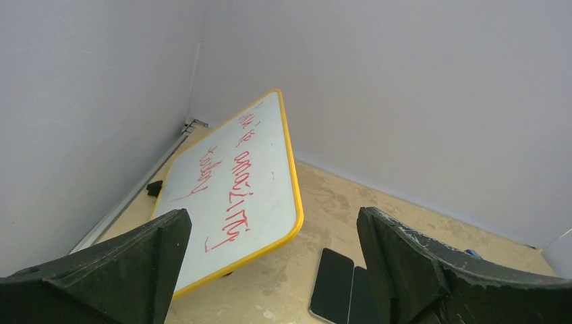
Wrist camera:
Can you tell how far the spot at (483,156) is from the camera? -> 76.6 cm.
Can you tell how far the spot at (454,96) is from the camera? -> 69.0 cm.
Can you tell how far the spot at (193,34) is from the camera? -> 62.7 cm.
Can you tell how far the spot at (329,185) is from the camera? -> 77.9 cm.
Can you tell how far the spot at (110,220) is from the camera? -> 48.9 cm.
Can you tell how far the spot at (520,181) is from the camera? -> 79.5 cm.
